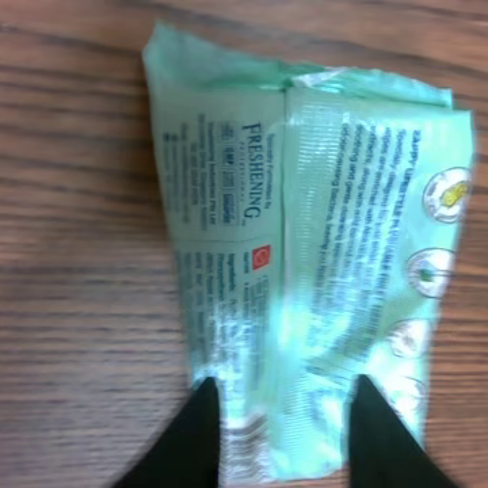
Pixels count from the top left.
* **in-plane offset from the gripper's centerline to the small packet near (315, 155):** right by 8 mm, up by 49 mm
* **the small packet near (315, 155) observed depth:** 91 mm
